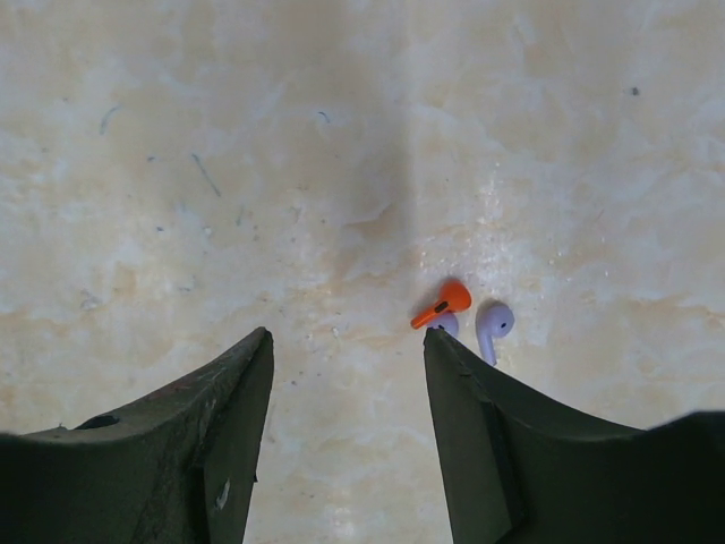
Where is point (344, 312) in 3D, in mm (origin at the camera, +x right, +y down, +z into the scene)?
(-9, 19, 234)

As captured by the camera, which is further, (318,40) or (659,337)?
(659,337)

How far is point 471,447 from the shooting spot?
0.304 ft

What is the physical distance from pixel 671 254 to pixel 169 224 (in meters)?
0.251

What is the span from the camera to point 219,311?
9.43 inches

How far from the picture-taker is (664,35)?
0.623 ft

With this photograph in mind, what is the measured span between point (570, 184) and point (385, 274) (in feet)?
0.322

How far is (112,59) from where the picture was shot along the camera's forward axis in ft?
0.689

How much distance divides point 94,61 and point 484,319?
228mm

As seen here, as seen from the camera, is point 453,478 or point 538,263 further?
point 538,263

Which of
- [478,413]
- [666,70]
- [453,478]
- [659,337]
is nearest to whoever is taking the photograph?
[478,413]

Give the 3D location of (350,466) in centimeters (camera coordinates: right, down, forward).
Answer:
(-0.7, 11.1, 25.9)

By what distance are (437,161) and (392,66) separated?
0.157 feet

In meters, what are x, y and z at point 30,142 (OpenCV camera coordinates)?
(-0.169, -0.068, 0.224)

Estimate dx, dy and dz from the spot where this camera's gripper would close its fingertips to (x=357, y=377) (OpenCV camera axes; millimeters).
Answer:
(1, 36, 94)

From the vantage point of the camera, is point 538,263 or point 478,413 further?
point 538,263

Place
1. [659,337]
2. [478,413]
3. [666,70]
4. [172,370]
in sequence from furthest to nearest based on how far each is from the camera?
[172,370] > [659,337] > [666,70] > [478,413]

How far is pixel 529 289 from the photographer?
0.732 ft

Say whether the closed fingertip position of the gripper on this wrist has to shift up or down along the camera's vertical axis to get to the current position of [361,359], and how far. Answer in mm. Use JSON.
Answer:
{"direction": "down", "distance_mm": 25}

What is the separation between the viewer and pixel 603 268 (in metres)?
0.218

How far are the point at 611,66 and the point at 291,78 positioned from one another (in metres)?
0.144

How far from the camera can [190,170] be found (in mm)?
221

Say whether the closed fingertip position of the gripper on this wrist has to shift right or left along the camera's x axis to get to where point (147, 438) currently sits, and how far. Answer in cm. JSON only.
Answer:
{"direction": "left", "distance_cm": 2.7}

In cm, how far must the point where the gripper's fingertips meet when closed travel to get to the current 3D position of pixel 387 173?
9.6

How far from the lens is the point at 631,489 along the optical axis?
46 mm

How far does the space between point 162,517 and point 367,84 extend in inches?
7.46

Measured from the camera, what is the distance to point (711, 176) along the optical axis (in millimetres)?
203
